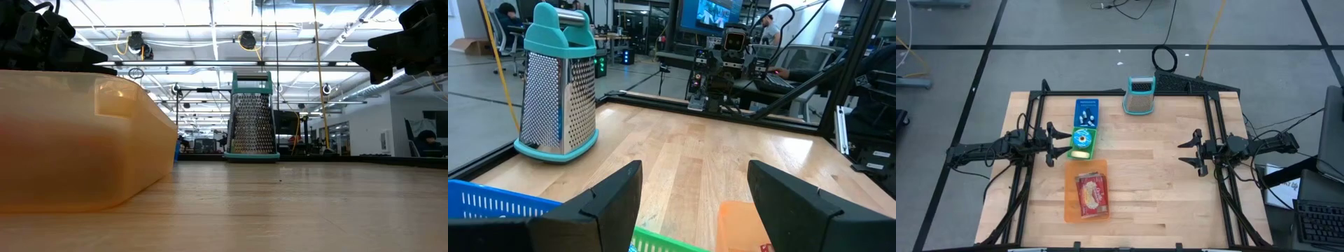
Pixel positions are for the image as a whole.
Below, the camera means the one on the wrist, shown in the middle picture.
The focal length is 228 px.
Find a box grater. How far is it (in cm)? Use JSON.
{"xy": [558, 84], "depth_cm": 35.6}
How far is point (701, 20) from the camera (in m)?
1.181
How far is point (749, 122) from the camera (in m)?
0.734
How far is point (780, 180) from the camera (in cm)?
8.1
